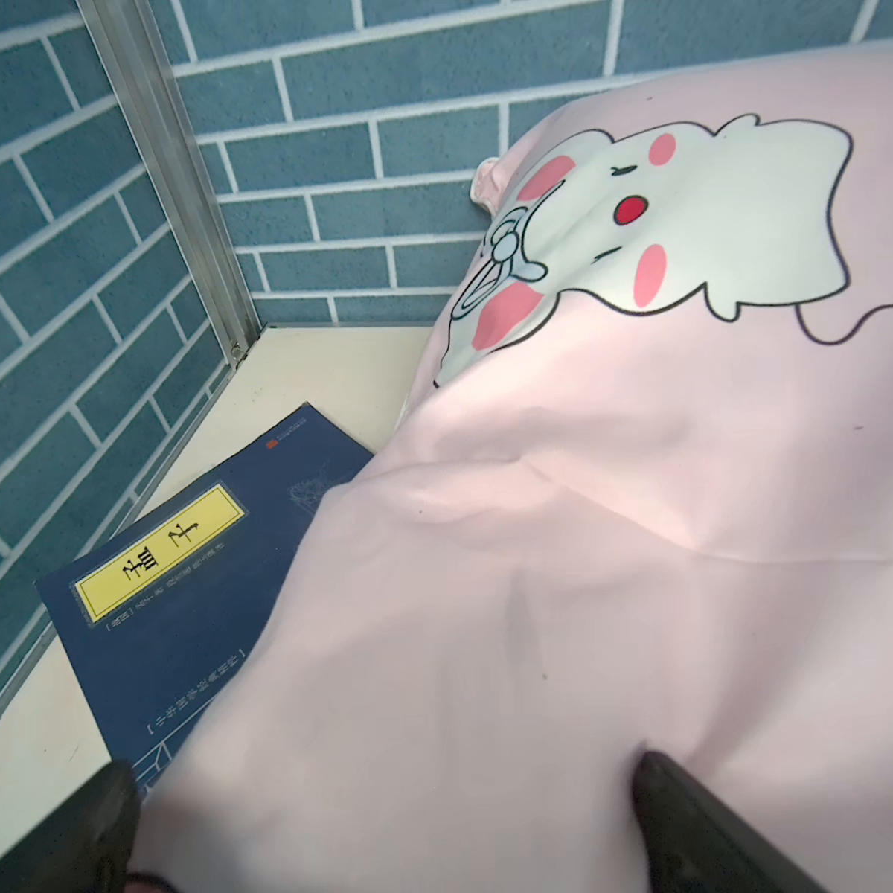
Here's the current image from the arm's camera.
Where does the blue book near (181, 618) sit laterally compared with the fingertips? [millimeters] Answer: 107 millimeters to the left
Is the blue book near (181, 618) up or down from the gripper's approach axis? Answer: down
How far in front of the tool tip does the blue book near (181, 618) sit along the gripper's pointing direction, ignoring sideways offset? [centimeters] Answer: roughly 13.1 centimeters
